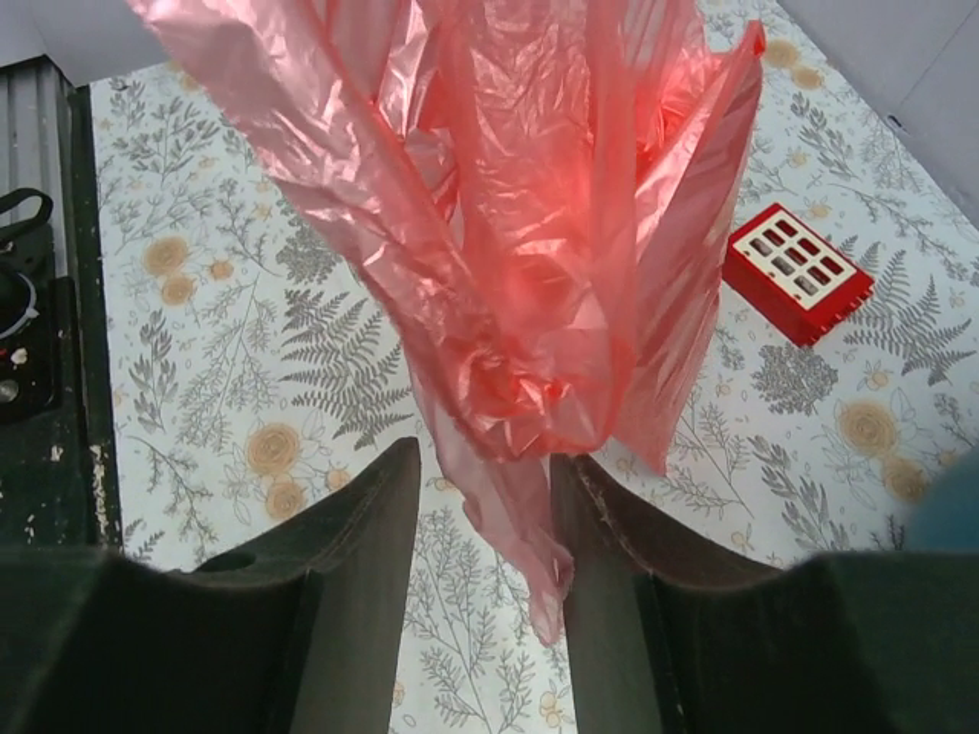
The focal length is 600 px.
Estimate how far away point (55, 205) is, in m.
0.554
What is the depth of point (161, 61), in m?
0.660
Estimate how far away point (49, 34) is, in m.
0.617
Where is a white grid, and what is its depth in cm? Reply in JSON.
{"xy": [783, 248], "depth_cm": 45.0}
